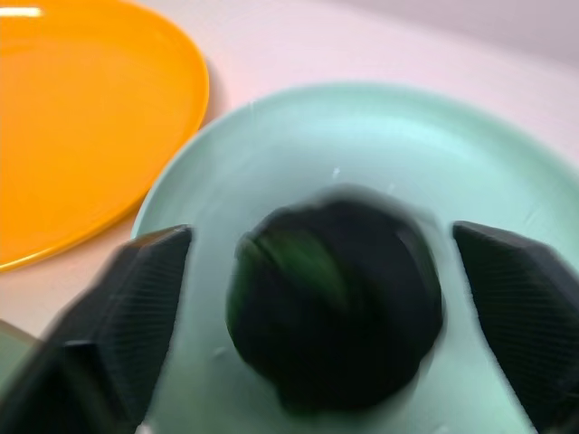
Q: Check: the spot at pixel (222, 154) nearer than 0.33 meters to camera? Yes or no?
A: yes
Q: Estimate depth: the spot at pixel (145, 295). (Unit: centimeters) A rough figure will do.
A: 7 centimeters
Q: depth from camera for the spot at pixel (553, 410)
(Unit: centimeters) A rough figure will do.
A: 6 centimeters
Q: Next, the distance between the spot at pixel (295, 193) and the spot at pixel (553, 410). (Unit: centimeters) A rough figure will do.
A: 12 centimeters
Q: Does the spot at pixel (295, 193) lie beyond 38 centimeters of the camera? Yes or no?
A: no
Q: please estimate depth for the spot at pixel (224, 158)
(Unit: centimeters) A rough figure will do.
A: 17 centimeters
